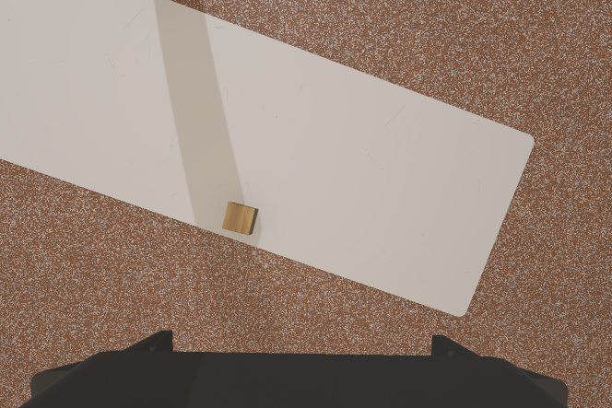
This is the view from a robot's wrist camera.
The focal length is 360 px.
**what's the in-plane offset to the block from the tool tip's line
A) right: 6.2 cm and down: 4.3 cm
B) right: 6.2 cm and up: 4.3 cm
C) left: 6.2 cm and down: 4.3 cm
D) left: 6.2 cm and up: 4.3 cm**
D

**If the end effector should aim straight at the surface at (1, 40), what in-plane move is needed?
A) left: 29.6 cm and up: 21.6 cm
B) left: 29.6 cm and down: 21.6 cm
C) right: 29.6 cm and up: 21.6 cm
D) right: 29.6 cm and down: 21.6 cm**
A

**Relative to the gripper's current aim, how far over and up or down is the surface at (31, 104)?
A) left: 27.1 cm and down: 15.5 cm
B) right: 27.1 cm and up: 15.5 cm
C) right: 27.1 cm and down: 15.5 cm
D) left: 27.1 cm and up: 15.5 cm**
D

